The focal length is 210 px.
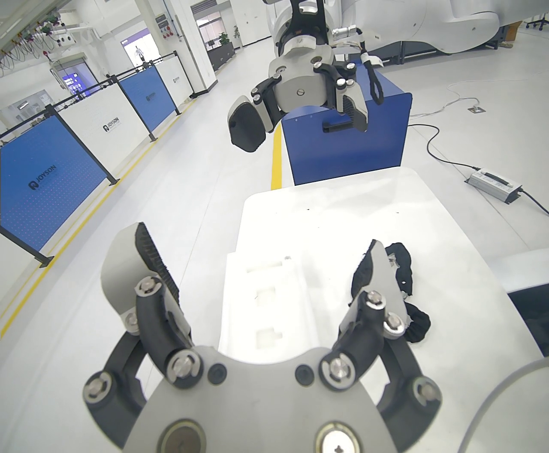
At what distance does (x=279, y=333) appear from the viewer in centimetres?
40.8

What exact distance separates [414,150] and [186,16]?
239.69 inches

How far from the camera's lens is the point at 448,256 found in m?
0.444

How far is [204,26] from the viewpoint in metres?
5.871

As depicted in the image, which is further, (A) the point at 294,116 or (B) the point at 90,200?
(B) the point at 90,200

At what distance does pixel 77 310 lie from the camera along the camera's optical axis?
1.488 metres

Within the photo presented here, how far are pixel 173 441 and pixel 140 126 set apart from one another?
15.624ft

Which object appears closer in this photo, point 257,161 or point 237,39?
point 257,161

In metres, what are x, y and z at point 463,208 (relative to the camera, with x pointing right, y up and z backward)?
(1.227, 0.132, -1.185)

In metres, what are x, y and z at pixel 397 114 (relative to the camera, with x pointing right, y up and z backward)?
(0.426, 0.366, -0.622)

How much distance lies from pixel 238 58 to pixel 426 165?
299.32 inches

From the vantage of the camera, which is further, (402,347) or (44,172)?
(44,172)

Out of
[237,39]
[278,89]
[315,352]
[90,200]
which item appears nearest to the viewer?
[315,352]

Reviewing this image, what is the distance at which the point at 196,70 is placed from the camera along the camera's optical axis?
16.838 feet

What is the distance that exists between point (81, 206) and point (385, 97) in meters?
3.592

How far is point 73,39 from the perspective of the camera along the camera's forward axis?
447.4 cm

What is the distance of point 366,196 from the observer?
2.109ft

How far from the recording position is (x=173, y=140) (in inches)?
143.85

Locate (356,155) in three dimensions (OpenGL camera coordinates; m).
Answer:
(0.338, 0.272, -0.732)

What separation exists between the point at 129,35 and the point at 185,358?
25.015ft

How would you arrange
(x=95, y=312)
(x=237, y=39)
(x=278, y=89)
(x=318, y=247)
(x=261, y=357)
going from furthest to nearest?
(x=237, y=39) > (x=95, y=312) > (x=318, y=247) > (x=261, y=357) > (x=278, y=89)

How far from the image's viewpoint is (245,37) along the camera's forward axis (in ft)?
20.516

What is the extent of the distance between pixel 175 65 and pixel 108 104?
277.3 centimetres
